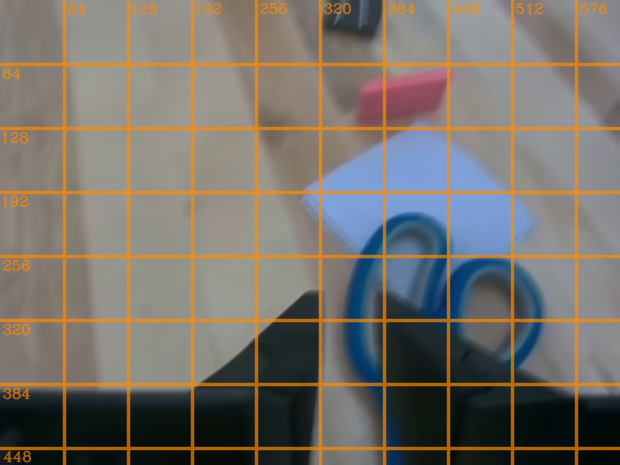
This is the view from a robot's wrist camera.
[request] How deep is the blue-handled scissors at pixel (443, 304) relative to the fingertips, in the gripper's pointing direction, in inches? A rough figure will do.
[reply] 2 inches
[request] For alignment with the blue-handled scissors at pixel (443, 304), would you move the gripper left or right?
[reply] right
